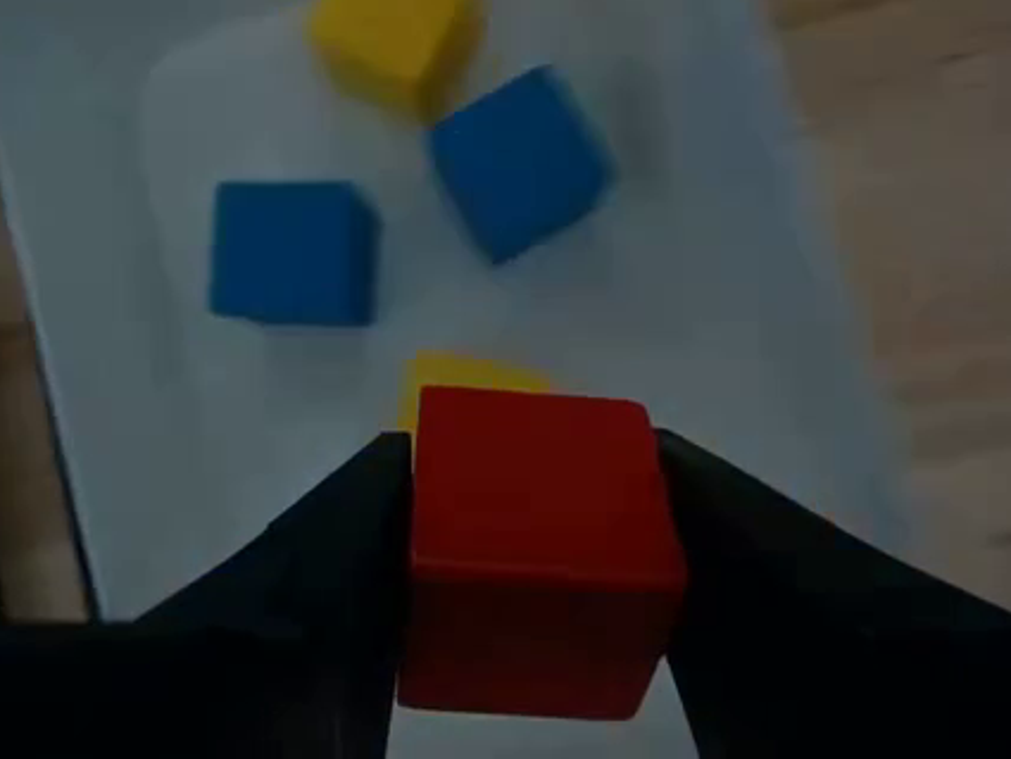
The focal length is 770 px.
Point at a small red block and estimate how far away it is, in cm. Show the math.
Location: (538, 546)
Edge pixels: (412, 546), (685, 565)
Span in pixels = √((685 − 412)² + (565 − 546)²) = 274 px
True span ≈ 3.0 cm
Distance from the camera = focal length × true span / span in pixels = 770 × 3.0 / 274 = 8.4 cm
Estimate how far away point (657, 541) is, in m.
0.08
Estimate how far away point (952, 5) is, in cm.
19.8
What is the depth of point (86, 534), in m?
0.15
